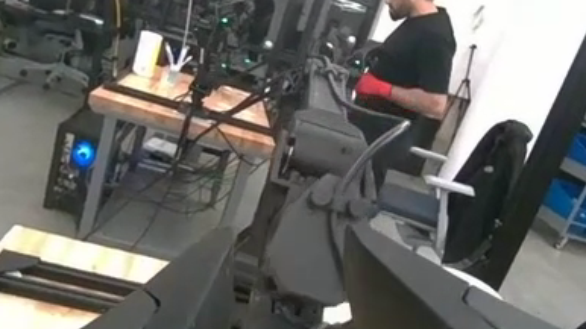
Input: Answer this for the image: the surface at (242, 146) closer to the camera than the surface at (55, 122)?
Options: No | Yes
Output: Yes
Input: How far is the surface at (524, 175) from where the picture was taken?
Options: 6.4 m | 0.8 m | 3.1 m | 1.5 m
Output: 0.8 m
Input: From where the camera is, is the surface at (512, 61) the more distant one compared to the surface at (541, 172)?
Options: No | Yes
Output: Yes
